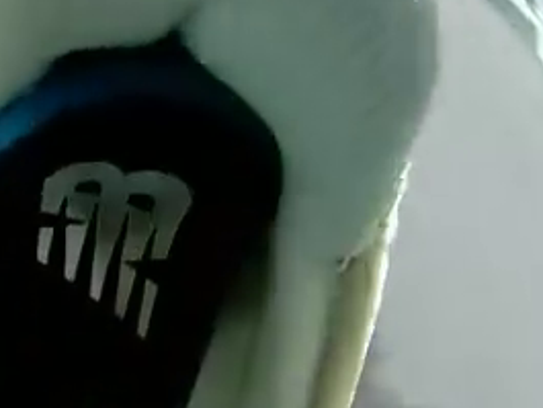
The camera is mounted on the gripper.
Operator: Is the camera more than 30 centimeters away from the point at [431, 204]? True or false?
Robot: False
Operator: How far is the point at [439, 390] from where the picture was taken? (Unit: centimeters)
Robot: It's 16.7 centimeters away.
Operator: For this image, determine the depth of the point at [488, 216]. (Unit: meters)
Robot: Close to 0.197 meters.
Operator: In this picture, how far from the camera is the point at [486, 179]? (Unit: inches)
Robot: Maybe 8.0 inches.
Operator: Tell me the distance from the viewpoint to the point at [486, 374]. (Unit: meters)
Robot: Close to 0.180 meters.
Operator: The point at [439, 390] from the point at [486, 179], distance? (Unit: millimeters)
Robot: Somewhere around 102 millimeters.
